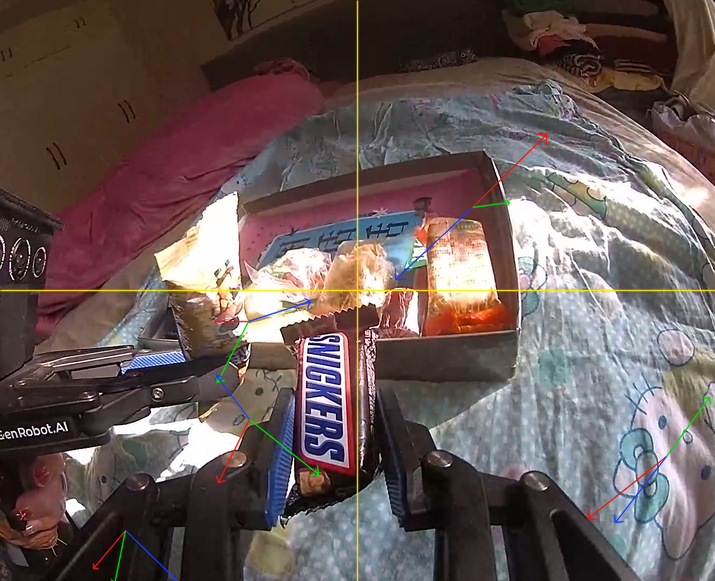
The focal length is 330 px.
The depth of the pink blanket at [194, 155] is 68 cm.
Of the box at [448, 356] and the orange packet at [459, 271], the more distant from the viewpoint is the orange packet.
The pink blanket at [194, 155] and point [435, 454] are 83 cm apart.
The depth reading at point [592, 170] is 27 cm.
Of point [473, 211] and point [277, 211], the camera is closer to point [473, 211].
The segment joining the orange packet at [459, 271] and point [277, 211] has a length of 28 cm.
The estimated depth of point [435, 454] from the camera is 8 cm.
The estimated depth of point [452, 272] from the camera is 17 cm.
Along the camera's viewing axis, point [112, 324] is 38 cm out.
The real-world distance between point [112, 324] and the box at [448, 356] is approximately 47 cm.
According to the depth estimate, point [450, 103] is 52 cm from the camera.
